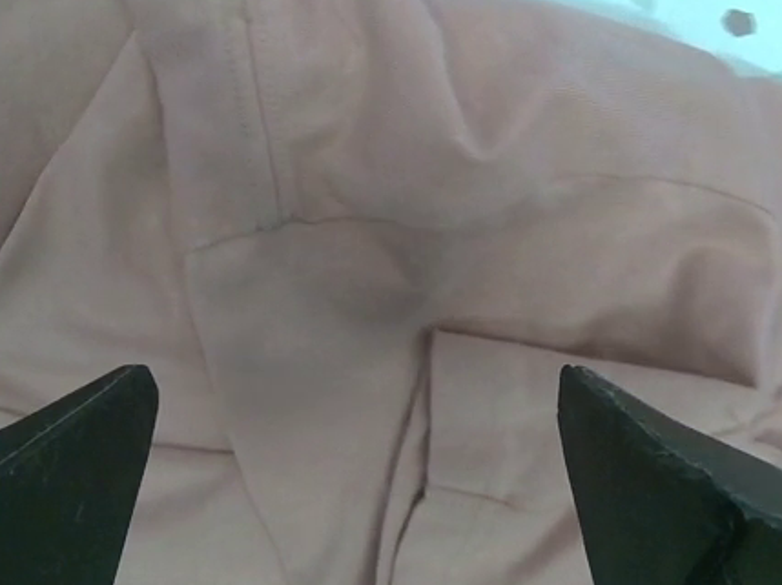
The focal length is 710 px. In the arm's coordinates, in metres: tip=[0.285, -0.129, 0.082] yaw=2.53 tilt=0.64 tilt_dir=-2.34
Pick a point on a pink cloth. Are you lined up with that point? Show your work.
Pink cloth: pixel (228, 150)
Where the gripper would land if it went straight down: (335, 298)
Offset right in the image ≈ -0.030 m
Offset up in the image ≈ 0.044 m
Image right, in the arm's axes = (cos(yaw), sin(yaw)) = (cos(2.53), sin(2.53)) = (-0.819, 0.574)
Image up, in the arm's axes = (-sin(yaw), cos(yaw)) = (-0.574, -0.819)
Move = offset right × image right + offset up × image up = -0.030 × (-0.819, 0.574) + 0.044 × (-0.574, -0.819) = (-0.001, -0.053) m
New position = tip + move = (0.285, -0.129) + (-0.001, -0.053) = (0.284, -0.182) m
Length of the move = √((-0.001)² + (-0.053)²) = 0.053 m
Lined up (within 0.02 m)? 0.053 ≥ 0.02, so no
